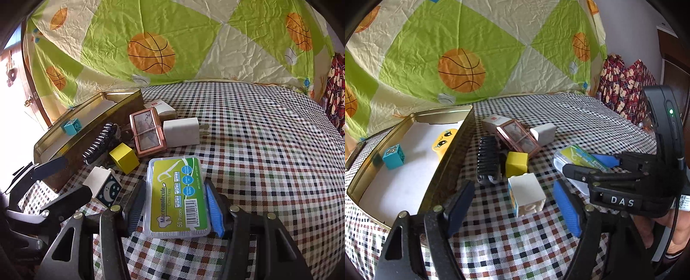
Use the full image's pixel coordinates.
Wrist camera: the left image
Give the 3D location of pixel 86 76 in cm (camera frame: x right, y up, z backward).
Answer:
(-37.6, 30.8, -41.4)

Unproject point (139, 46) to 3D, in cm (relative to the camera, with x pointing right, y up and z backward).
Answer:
(-11.1, 32.5, -31.7)

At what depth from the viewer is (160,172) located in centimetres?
11.9

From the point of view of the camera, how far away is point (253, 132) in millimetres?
190

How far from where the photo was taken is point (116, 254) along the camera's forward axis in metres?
0.041

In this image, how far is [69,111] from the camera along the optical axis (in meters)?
0.485

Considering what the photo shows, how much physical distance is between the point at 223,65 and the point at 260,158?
1.082 feet

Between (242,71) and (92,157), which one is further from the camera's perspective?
(242,71)

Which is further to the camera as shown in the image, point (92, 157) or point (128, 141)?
point (128, 141)

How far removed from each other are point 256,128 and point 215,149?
0.095 metres

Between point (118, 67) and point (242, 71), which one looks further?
point (118, 67)

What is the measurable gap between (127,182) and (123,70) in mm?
414

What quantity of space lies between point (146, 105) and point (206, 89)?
0.191 metres

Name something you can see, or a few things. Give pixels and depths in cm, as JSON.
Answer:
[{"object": "green dental floss box", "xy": [176, 196], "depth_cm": 10.1}]

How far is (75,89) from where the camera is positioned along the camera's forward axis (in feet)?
1.455

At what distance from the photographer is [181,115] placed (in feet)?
0.849

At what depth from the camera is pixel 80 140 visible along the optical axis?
18.0cm

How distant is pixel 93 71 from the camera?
0.398 m
